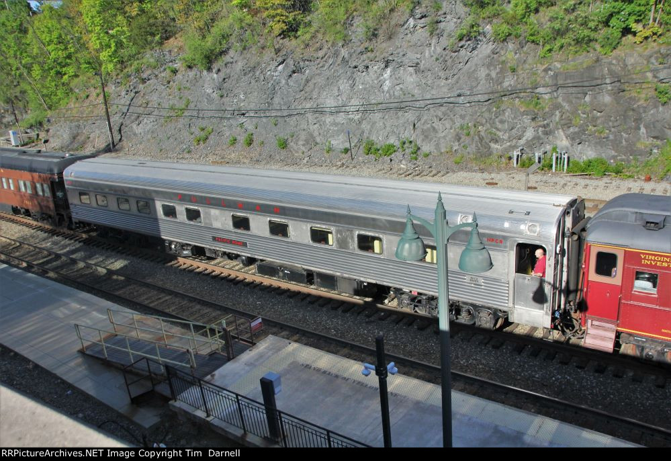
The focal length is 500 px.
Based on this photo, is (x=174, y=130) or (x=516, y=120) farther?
(x=174, y=130)

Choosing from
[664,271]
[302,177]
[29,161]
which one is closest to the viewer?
[664,271]

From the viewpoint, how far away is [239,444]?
9617mm

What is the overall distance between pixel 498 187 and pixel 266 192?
14413 millimetres

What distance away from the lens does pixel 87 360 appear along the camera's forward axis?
43.7ft

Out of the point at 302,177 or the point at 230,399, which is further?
the point at 302,177

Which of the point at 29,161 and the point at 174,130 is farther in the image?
the point at 174,130

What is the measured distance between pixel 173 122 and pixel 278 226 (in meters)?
34.5

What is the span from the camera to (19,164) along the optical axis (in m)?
25.8

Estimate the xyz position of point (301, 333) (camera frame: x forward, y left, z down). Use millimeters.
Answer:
(13984, 957, 2881)

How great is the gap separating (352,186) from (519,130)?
57.6 ft

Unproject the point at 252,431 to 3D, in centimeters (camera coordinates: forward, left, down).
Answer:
(964, 160, 388)

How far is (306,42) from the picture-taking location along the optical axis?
39.9 metres

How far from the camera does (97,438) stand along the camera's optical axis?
27.0 ft

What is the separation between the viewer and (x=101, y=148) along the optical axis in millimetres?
49656

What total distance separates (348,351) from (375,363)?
1.06m

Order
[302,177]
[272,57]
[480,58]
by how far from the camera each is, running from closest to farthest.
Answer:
[302,177], [480,58], [272,57]

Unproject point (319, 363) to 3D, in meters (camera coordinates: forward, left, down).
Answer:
(11.98, 0.39, 3.19)

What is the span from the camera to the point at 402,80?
112 ft

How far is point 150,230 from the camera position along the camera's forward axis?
19.8 m

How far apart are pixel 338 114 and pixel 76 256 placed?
20724 mm

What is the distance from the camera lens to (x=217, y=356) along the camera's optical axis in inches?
500

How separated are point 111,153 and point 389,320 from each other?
41.8 metres
